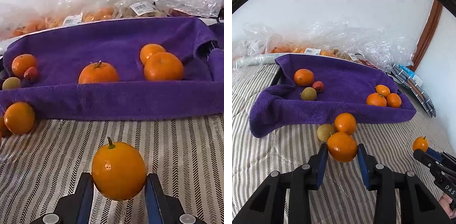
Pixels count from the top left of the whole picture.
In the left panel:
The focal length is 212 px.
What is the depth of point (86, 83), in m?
0.189
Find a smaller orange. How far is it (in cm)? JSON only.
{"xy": [118, 170], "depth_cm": 10.6}
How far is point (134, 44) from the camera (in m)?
0.303
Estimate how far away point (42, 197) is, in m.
0.151
